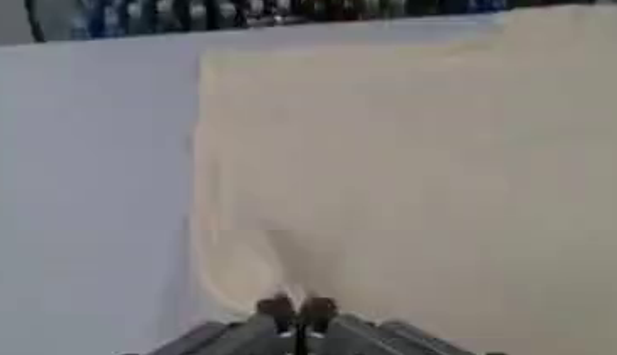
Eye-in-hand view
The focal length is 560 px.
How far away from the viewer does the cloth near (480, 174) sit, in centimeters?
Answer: 38.3 cm
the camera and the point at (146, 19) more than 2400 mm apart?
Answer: No
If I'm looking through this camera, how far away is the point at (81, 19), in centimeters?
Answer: 132.6 cm
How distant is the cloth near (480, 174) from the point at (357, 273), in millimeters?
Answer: 131 mm
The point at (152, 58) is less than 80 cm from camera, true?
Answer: Yes
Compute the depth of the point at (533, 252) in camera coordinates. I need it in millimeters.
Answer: 319 mm
